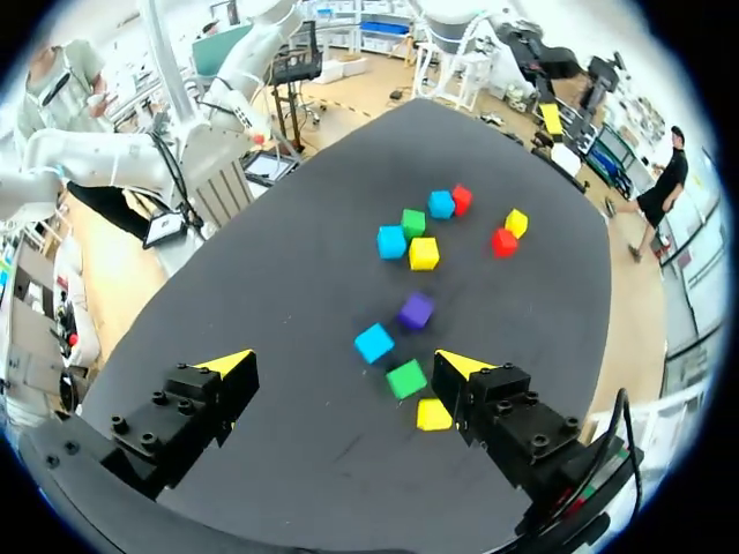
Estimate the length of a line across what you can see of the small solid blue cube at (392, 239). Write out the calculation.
Real size ≈ 4.3 cm
Endpoints: (392, 225), (392, 259)
Size in the image = 259 - 225 = 34 px
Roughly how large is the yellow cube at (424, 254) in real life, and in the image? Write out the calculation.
Real size ≈ 4.0 cm
Endpoints: (424, 238), (424, 269)
Size in the image = 269 - 238 = 31 px
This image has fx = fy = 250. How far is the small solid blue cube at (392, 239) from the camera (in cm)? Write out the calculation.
Depth = focal length * real size / size in the image = 250 * 4.3 / 34 = 31.6 cm
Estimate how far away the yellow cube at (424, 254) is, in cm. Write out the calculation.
Depth = focal length * real size / size in the image = 250 * 4.0 / 31 = 32.3 cm
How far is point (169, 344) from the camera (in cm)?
25.3
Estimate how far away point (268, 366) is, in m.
0.25
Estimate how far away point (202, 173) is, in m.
0.47
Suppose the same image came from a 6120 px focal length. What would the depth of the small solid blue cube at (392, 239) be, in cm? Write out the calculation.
Depth = focal length * real size / size in the image = 6120 * 4.3 / 34 = 774.0 cm
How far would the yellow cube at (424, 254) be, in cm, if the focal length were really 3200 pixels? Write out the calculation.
Depth = focal length * real size / size in the image = 3200 * 4.0 / 31 = 412.9 cm
